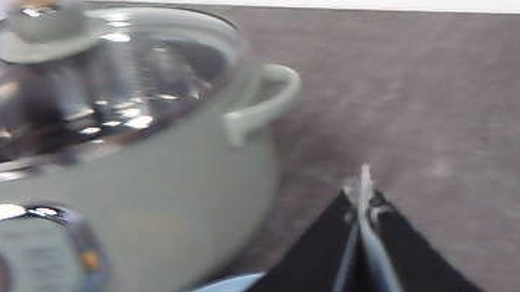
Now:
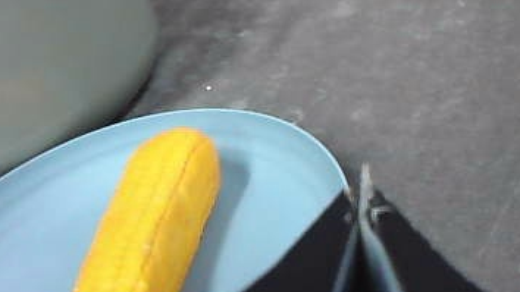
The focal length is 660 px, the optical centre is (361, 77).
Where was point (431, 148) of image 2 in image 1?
out of view
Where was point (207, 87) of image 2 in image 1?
hidden
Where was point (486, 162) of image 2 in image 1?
out of view
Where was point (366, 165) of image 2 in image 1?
out of view
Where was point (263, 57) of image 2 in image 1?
hidden
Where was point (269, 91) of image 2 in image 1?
hidden
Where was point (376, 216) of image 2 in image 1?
on the gripper
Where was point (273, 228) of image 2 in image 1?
out of view
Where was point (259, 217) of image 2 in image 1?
out of view
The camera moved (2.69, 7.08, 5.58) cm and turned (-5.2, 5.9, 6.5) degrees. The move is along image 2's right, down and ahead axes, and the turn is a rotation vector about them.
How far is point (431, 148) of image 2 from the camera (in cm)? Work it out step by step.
In image 1: out of view, so can't triangulate
Depth by eye: about 33.7 cm
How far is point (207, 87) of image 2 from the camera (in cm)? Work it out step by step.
In image 1: hidden, so can't triangulate
Depth by eye: about 42.9 cm
